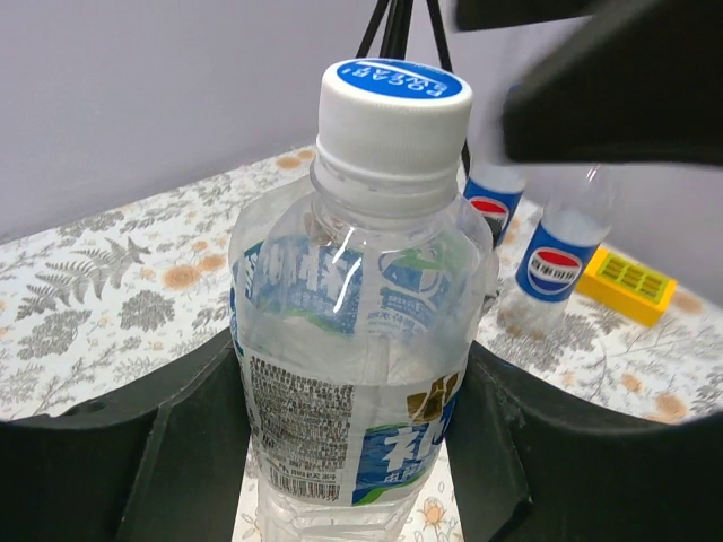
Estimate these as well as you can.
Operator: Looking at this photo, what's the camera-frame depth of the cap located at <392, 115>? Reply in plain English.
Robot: Maybe 7.4 centimetres.
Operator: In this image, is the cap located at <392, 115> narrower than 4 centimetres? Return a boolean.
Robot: true
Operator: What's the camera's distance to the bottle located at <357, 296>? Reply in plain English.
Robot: 8.7 centimetres, roughly.
